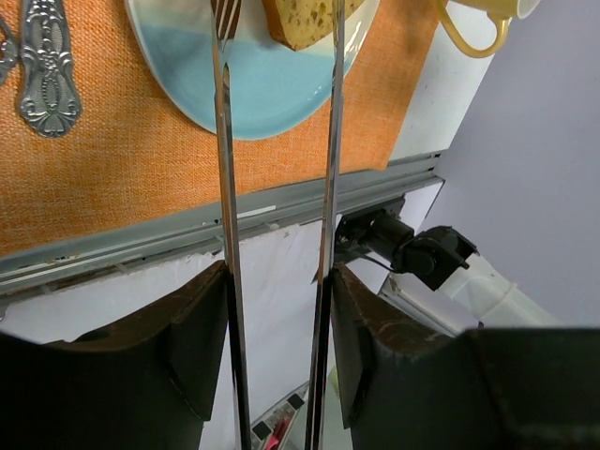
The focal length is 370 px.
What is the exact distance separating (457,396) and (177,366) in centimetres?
6.4

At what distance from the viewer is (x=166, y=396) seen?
0.255ft

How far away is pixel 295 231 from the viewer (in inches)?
16.59

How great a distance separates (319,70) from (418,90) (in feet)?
0.761

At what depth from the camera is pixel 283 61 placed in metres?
0.259

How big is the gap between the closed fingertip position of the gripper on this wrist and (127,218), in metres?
0.129

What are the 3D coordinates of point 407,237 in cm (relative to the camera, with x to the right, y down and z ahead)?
(16.8, 1.3, 53.9)

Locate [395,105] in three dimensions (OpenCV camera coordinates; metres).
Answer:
(0.115, -0.139, 0.414)

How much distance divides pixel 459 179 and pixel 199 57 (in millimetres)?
681

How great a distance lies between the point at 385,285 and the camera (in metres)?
0.897

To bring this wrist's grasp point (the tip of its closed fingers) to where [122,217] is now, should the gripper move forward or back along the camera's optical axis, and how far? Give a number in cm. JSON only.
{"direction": "forward", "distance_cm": 7.7}

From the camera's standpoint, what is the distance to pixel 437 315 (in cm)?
84.5

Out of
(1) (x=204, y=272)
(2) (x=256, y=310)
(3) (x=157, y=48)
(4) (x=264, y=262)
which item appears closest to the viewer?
(1) (x=204, y=272)

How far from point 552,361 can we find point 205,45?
22.3 centimetres

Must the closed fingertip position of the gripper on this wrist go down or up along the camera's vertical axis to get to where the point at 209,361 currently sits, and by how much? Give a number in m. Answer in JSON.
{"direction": "down", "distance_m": 0.025}

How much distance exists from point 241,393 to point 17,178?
0.147 meters

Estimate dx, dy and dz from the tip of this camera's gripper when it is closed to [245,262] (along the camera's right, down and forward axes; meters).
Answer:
(-0.044, 0.018, 0.230)

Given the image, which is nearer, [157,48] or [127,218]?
[157,48]

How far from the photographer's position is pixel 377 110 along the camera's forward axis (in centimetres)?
39.6

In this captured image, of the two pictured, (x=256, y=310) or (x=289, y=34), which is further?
(x=256, y=310)

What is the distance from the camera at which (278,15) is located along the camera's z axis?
20.5 centimetres

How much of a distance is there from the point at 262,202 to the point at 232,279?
0.240 m

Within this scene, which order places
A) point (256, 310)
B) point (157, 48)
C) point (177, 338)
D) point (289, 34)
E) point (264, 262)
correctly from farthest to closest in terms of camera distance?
point (256, 310), point (264, 262), point (289, 34), point (157, 48), point (177, 338)

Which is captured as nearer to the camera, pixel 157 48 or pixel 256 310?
pixel 157 48

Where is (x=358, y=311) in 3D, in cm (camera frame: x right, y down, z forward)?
(1.6, 2.1, 9.1)

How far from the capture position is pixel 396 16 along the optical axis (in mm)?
338

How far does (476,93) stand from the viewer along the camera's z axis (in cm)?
68.7
